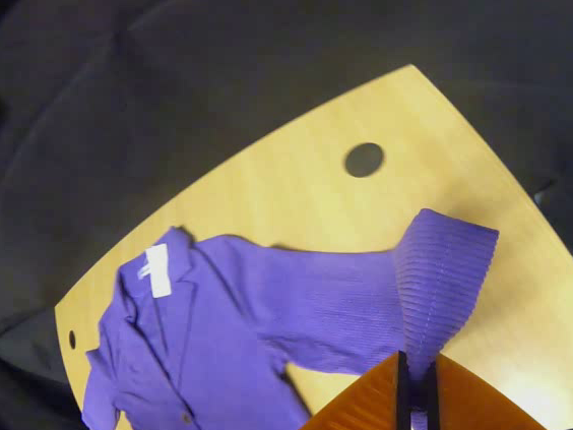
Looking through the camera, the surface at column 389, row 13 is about 12.2 in away.
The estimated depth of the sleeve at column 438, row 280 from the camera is 5.2 in.
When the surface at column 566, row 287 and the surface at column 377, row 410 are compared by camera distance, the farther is the surface at column 566, row 287.
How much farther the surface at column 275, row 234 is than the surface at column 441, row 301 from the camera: 11.6 in.
